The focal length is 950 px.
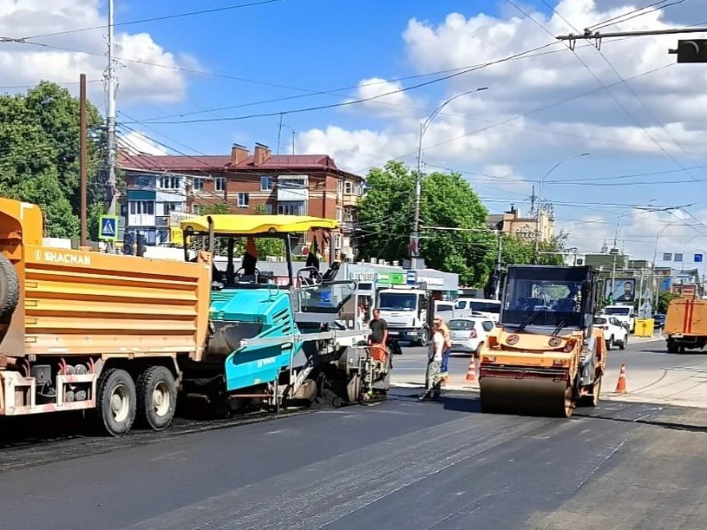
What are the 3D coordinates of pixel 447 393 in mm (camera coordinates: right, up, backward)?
(1998, -2738, -20254)

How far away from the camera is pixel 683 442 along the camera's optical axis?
13.5 m

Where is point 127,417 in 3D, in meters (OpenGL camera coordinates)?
(-3.00, -2.03, -12.63)

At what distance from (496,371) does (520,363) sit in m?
0.43

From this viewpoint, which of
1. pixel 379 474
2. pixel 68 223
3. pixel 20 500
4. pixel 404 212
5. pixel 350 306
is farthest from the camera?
pixel 404 212

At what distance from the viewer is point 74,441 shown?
1176 cm

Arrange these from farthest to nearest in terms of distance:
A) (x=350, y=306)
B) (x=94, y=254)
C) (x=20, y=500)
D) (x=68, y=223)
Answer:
1. (x=68, y=223)
2. (x=350, y=306)
3. (x=94, y=254)
4. (x=20, y=500)

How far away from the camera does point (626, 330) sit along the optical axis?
4816cm

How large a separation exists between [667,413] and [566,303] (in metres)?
3.25

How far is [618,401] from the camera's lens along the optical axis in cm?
2013

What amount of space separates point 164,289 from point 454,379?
12496 mm

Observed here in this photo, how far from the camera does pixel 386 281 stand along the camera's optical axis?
44306 mm

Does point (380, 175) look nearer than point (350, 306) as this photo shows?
No

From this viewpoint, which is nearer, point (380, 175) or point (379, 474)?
point (379, 474)

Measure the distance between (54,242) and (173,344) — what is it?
2.41 meters

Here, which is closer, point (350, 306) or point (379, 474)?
point (379, 474)

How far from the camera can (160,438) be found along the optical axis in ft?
39.7

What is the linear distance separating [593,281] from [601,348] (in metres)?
2.29

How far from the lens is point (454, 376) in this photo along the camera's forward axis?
83.3 ft

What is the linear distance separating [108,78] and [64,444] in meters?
19.2

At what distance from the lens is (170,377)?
1352cm

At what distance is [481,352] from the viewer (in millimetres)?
16114

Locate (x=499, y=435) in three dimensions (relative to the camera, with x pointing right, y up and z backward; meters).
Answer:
(2.04, -2.38, -13.30)
